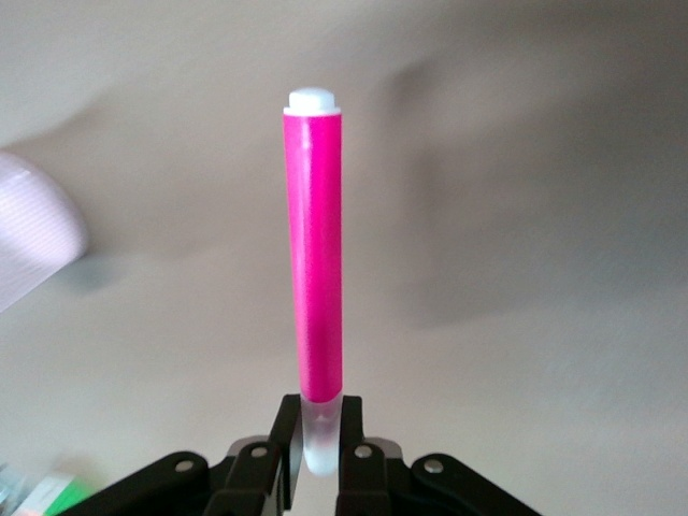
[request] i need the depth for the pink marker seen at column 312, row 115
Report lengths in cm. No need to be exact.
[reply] 10cm
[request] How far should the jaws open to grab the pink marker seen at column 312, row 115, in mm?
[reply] 15mm
